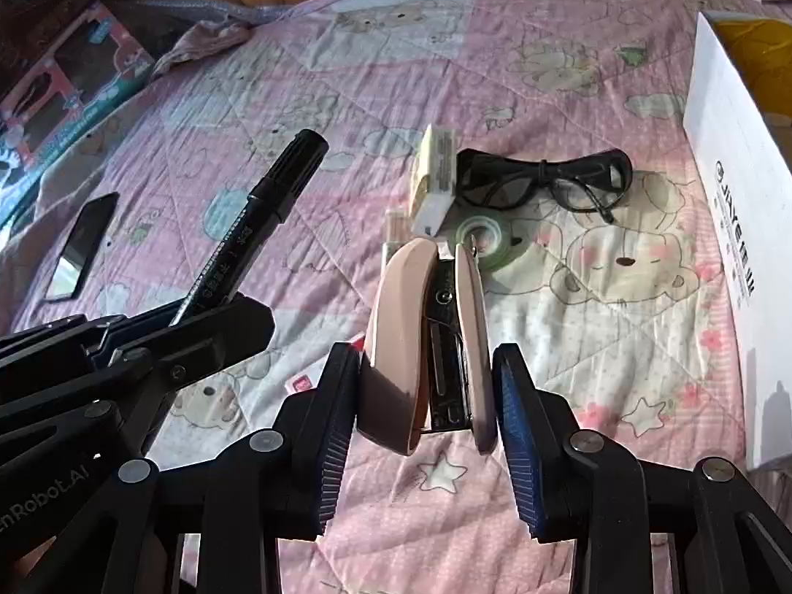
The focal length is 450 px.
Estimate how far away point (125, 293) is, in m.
0.41
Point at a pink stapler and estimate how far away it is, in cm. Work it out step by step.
Location: (425, 353)
Endpoints: (423, 238), (427, 432)
Size in pixels = sqrt((427 - 423)^2 + (432 - 238)^2) = 194 px
True size ≈ 5.3 cm
Distance = focal length * true size / size in pixels = 450 * 5.3 / 194 = 12.3 cm
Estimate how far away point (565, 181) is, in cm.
35.3
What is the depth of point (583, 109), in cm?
39.9
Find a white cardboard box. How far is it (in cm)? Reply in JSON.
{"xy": [777, 179], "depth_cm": 17.8}
